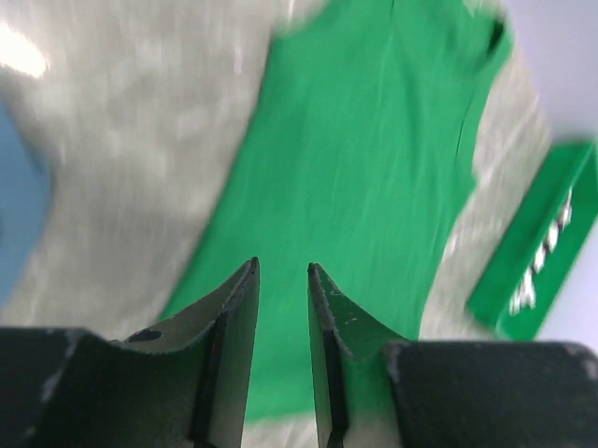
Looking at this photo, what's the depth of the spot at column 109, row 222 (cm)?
23.7 centimetres.

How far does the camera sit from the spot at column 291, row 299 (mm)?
355 millimetres.

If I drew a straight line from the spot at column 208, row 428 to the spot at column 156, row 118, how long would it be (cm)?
21.2 centimetres.

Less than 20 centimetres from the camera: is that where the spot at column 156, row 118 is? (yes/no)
No.

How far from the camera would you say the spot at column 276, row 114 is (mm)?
288 millimetres.

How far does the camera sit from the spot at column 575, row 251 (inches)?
29.3 inches.

